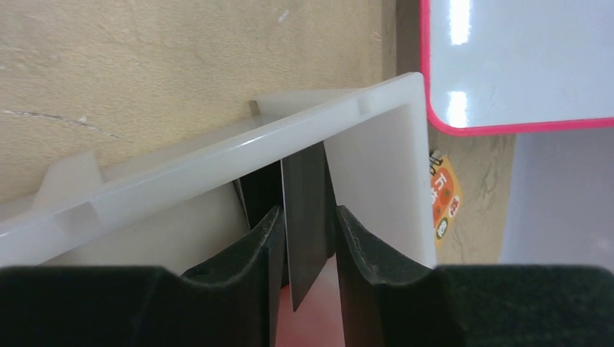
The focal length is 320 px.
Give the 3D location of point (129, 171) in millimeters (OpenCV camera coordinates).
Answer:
(-76, -3, 130)

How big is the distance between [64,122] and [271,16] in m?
0.11

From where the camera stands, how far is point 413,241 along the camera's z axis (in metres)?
0.16

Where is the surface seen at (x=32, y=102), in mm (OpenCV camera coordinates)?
(-105, -29, 117)

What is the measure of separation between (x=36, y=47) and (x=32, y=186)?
5.3 centimetres

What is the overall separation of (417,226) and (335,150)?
0.197 ft

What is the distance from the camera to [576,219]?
14.88 inches

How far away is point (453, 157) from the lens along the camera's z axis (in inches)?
11.86

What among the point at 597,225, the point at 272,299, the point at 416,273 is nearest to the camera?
the point at 416,273

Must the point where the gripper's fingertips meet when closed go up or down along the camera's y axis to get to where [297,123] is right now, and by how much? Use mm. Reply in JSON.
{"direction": "up", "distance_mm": 32}

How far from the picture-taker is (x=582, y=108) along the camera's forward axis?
0.19 meters

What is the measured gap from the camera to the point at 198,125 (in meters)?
0.15

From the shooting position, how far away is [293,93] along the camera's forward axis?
161 millimetres

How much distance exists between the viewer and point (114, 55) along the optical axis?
0.13m

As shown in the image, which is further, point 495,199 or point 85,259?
point 495,199

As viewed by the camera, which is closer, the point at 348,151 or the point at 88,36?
the point at 88,36

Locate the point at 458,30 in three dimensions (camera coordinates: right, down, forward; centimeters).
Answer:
(8.6, -8.8, 18.4)

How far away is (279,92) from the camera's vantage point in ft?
0.57

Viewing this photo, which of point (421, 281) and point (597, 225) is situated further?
point (597, 225)

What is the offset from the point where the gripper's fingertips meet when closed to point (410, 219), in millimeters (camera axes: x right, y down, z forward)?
(49, 4, 2)

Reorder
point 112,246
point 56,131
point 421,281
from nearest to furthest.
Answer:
point 421,281, point 56,131, point 112,246

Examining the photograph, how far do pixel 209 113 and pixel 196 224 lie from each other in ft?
0.19

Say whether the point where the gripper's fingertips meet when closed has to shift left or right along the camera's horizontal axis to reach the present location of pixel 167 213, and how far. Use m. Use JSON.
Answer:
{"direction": "left", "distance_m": 0.070}

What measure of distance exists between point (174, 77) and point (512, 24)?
188mm

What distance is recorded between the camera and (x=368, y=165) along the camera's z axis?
0.16 m

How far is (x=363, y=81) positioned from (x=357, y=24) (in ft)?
0.12

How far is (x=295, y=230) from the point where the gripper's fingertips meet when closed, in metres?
0.02
